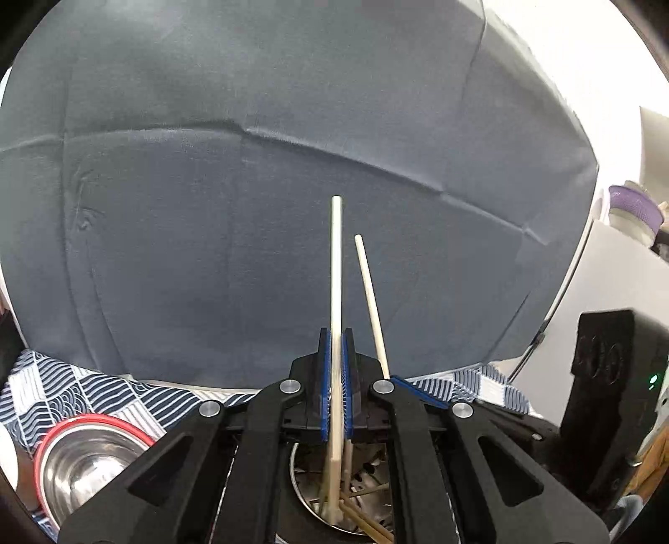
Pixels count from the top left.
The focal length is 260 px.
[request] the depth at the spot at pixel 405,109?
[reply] 7.9in
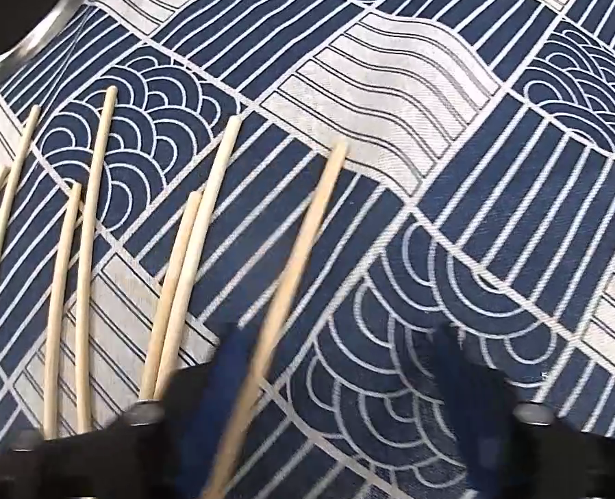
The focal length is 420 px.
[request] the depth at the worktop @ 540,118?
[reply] 5.7in
